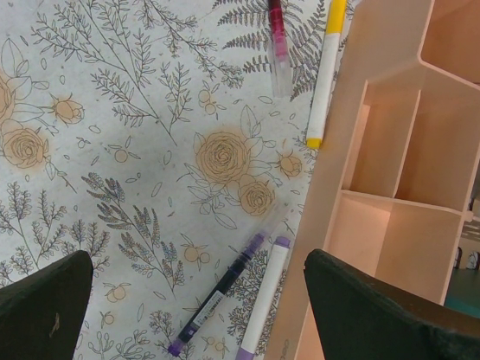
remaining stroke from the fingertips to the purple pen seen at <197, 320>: 3.5 cm
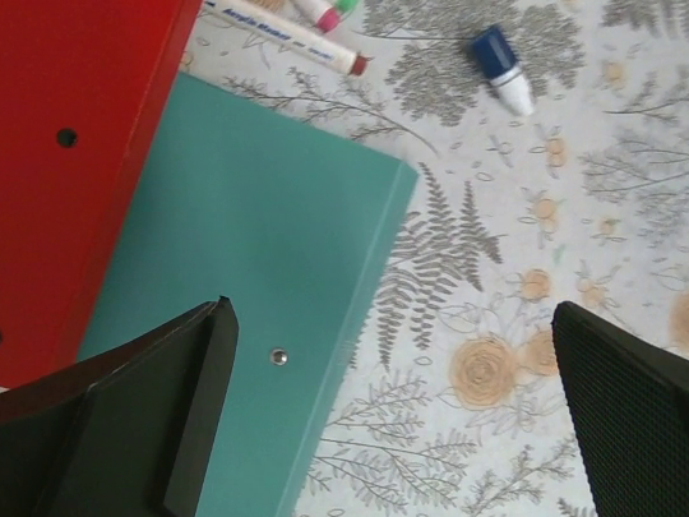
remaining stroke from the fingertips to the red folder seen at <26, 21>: 12.7 cm
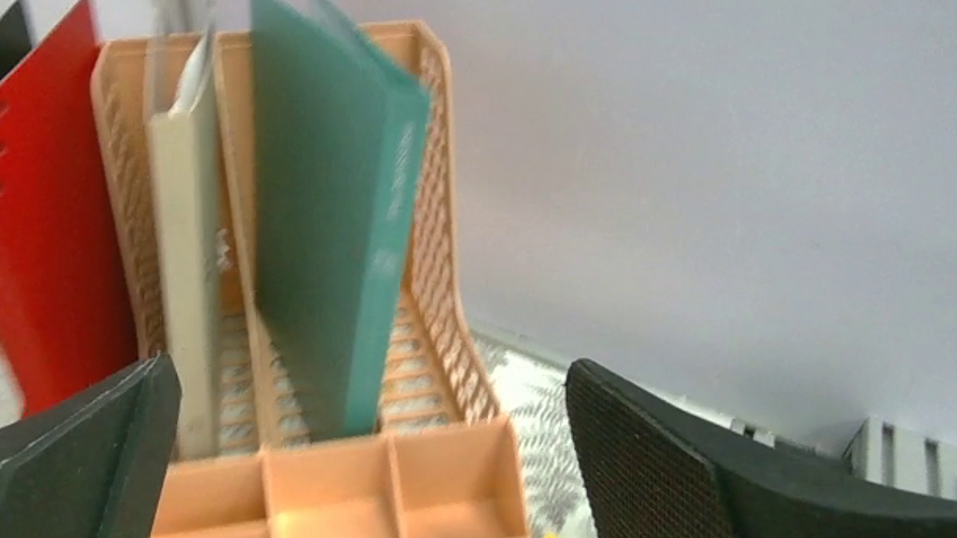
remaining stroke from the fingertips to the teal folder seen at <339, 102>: 24.3 cm
